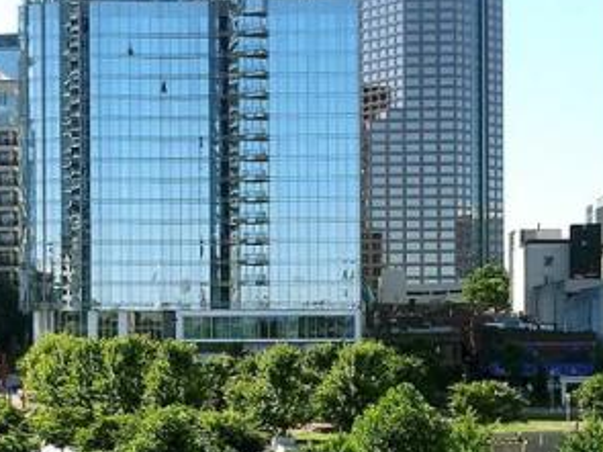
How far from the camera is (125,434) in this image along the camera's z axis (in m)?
73.5

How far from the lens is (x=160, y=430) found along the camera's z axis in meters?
63.6

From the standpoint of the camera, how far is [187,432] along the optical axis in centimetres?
6456

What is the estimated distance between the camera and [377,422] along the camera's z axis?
2635 inches

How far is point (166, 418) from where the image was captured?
64.4m

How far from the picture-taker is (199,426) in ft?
243

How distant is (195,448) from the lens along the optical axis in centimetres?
6560
